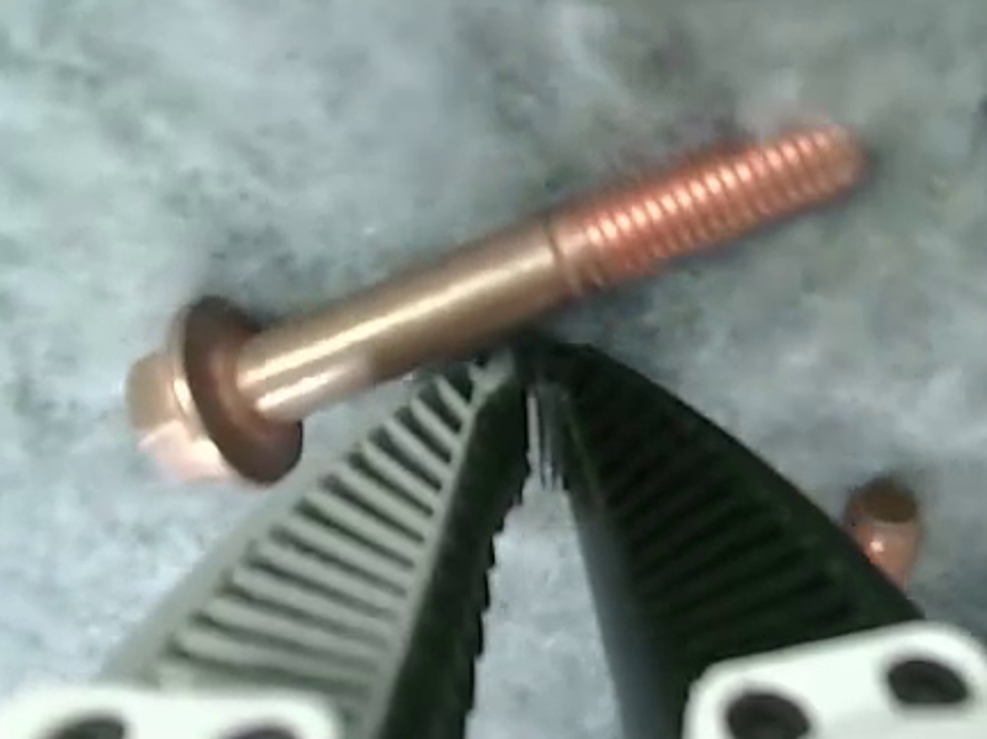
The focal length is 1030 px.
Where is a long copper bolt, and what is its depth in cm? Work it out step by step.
Position in the image: (223, 394)
Edge pixels: (141, 439), (709, 151)
Size in pixels = √((709 - 141)² + (439 - 151)²) = 637 px
Actual size ≈ 7.2 cm
Depth = focal length · actual size / size in pixels = 1030 · 7.2 / 637 = 11.6 cm
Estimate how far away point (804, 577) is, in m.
0.088
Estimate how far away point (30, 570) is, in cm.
14.6
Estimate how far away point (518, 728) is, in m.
0.163
